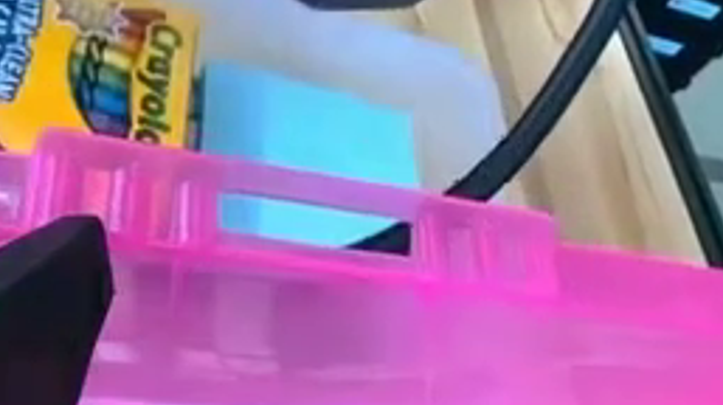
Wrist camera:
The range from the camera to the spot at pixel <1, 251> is 96 mm.
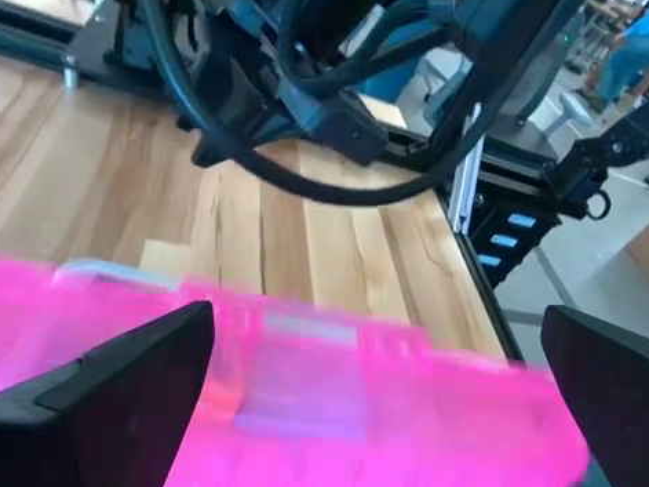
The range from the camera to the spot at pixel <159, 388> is 82 mm.
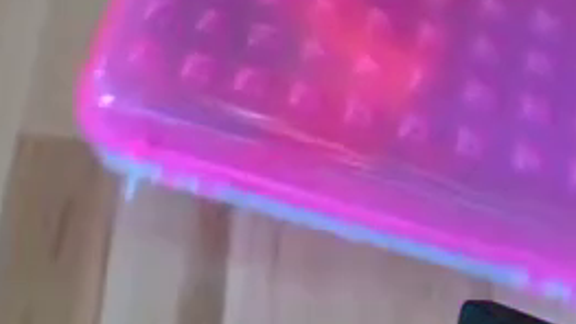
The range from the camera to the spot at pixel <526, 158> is 221 mm.
